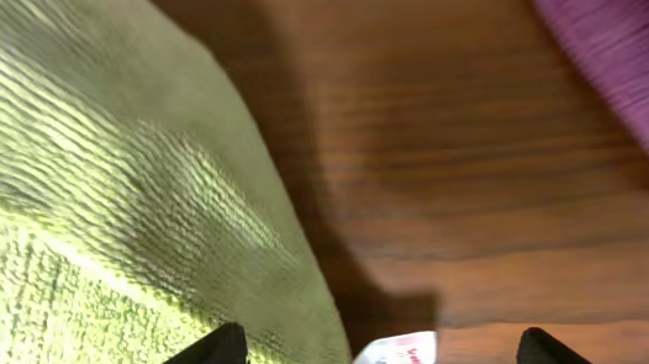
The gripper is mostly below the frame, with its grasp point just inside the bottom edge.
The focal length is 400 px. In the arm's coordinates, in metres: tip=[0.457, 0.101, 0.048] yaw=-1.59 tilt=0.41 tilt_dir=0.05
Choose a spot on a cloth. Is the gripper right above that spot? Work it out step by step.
Cloth: at (149, 248)
Spot straight below the gripper: (385, 301)
Offset right in the image ≈ -0.057 m
Offset up in the image ≈ 0.026 m
Image right, in the arm's axes = (cos(yaw), sin(yaw)) = (cos(-1.59), sin(-1.59)) = (-0.019, -1.000)
Image up, in the arm's axes = (-sin(yaw), cos(yaw)) = (1.000, -0.019)
Move = offset right × image right + offset up × image up = -0.057 × (-0.019, -1.000) + 0.026 × (1.000, -0.019) = (0.027, 0.057) m
Target = tip + move = (0.457, 0.101) + (0.027, 0.057) = (0.484, 0.158) m
Length of the move = √(0.027² + 0.057²) = 0.063 m
Lined up (within 0.02 m)? 0.063 ≥ 0.02, so no
